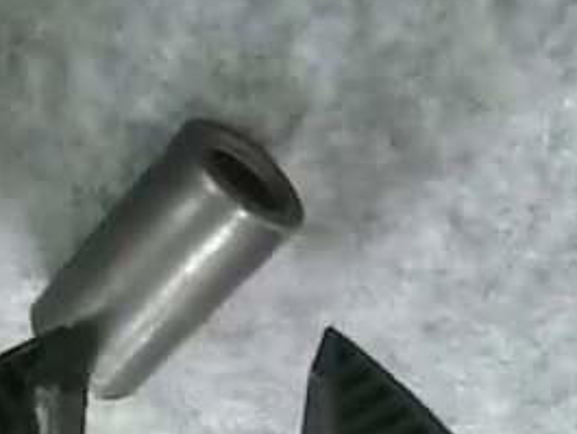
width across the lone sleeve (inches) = 0.7
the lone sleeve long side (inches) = 1.2
